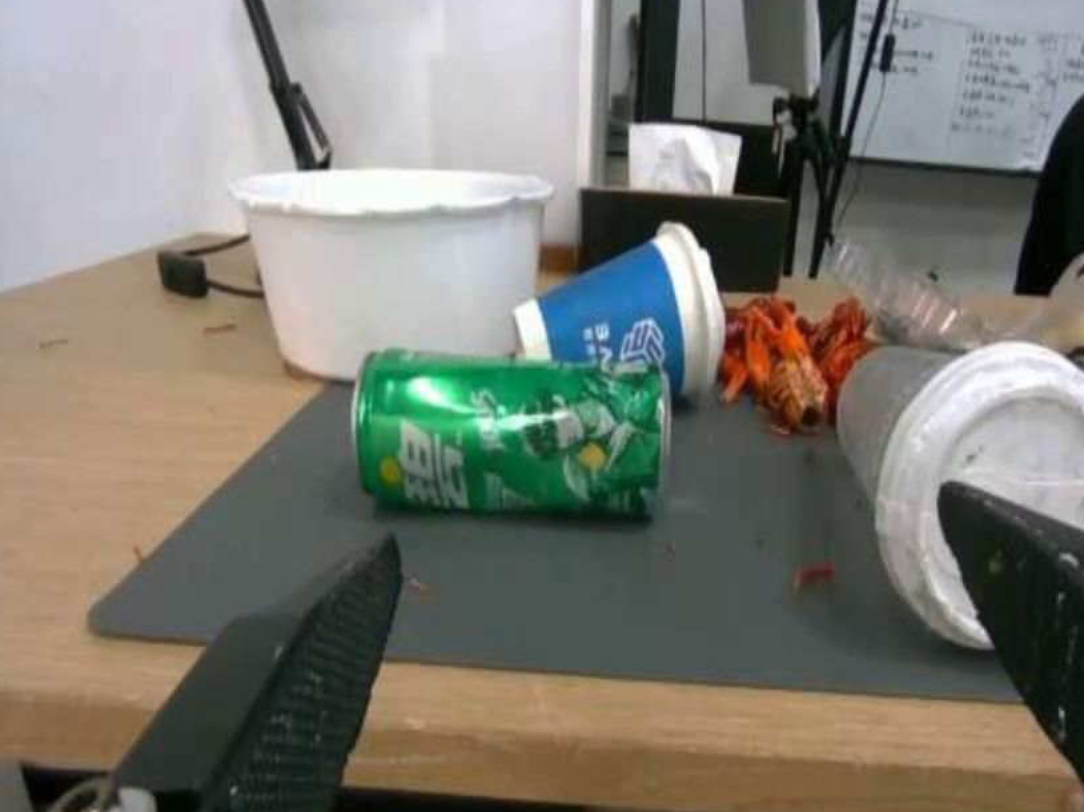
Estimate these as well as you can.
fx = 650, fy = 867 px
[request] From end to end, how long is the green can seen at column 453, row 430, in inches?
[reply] 5.5 inches
